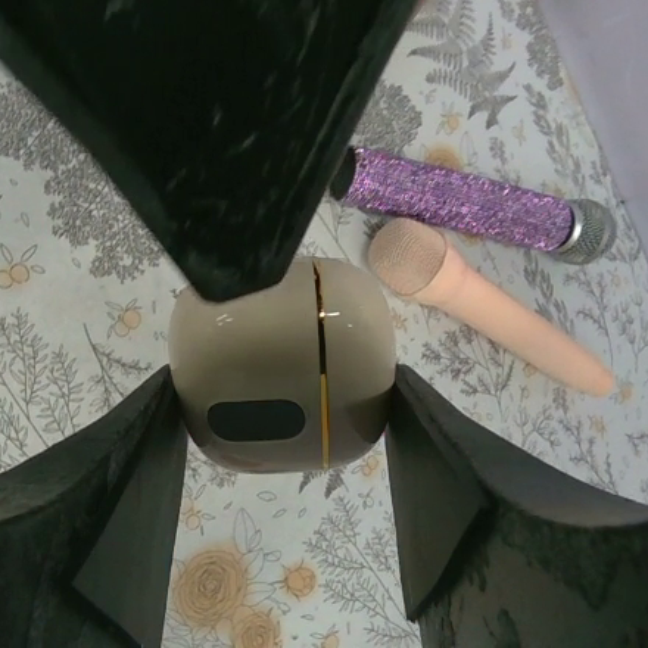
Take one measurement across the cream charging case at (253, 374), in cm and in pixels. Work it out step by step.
Actual span ≈ 4.2 cm
Opposite edges: (177, 390), (394, 347)
Apparent span = √((394 - 177)² + (390 - 347)²) = 221 px
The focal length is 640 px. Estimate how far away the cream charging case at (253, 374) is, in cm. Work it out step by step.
Depth = focal length × actual span / apparent span = 640 × 4.2 / 221 = 12.2 cm
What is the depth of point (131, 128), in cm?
7.1
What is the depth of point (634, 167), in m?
0.56
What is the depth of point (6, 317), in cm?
31.4
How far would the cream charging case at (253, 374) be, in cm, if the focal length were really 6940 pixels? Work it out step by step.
Depth = focal length × actual span / apparent span = 6940 × 4.2 / 221 = 131.9 cm
